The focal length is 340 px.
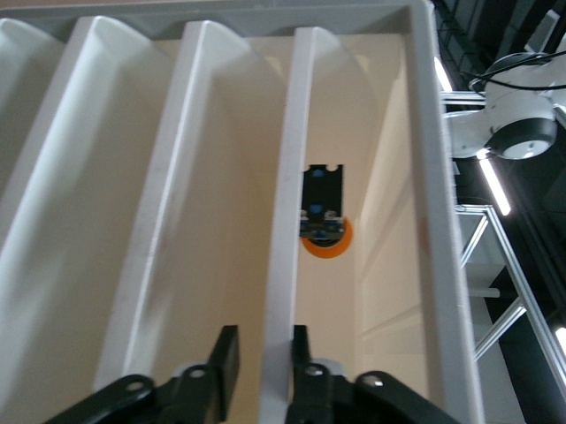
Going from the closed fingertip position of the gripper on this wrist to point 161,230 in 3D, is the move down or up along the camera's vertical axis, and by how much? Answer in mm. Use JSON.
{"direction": "up", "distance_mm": 55}

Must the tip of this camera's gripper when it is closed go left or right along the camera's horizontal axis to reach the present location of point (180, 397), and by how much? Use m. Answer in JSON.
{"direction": "left", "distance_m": 0.021}

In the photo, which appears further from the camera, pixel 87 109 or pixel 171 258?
pixel 87 109

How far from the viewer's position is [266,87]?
9.46 inches

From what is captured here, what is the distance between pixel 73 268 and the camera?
192 millimetres

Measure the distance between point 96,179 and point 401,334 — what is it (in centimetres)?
20.7

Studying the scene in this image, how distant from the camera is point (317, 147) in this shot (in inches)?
11.18

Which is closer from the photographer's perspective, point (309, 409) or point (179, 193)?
point (309, 409)

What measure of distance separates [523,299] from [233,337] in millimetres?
1607

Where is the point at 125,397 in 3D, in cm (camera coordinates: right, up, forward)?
(-4.9, -5.5, 10.3)

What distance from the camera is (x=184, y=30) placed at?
8.76 inches

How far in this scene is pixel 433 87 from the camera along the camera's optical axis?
0.563ft

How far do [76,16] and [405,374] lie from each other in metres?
0.297

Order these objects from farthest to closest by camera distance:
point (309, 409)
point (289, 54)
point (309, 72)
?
point (289, 54)
point (309, 72)
point (309, 409)

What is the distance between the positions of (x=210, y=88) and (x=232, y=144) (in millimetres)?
46

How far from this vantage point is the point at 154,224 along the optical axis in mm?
159

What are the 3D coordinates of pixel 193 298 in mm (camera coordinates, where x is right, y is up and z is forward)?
(-52, -47, 193)

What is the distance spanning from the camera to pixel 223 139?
241 millimetres

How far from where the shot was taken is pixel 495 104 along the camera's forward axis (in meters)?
0.641

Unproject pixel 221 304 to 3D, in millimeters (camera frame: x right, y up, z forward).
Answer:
(-43, -59, 230)

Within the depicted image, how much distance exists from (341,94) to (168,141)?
0.426ft

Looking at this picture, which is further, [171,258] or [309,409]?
[171,258]

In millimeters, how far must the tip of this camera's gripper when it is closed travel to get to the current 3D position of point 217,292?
71

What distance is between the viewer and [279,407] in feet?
0.421

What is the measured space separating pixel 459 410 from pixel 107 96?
251 millimetres

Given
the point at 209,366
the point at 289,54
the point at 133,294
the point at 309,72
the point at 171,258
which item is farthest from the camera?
the point at 289,54

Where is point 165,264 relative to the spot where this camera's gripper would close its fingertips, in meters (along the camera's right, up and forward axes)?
(-0.049, 0.038, 0.004)
